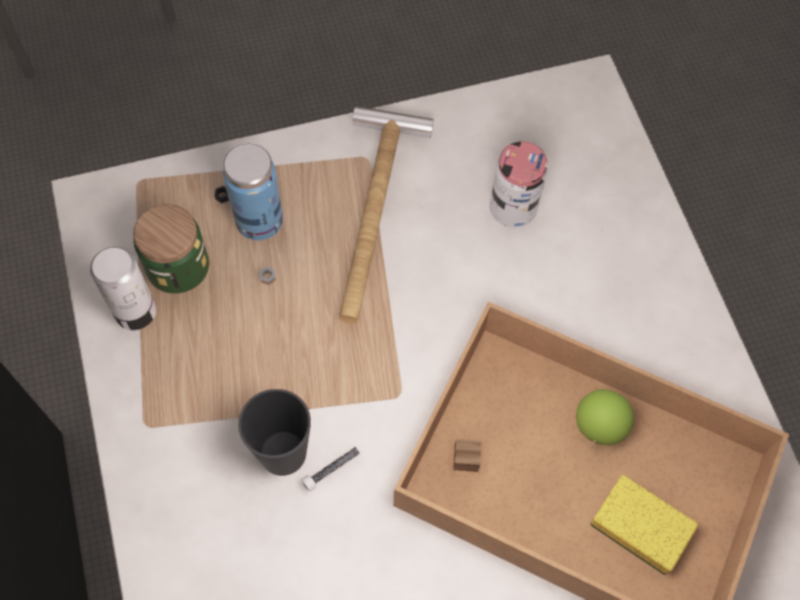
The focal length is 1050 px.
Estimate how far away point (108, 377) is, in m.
1.312
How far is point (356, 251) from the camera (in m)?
1.368
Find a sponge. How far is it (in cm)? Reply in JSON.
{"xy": [644, 525], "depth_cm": 121.1}
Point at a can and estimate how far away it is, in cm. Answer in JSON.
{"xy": [123, 288], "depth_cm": 123.2}
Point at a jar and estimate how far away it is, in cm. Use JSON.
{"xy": [171, 248], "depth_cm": 127.9}
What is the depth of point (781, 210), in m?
2.508
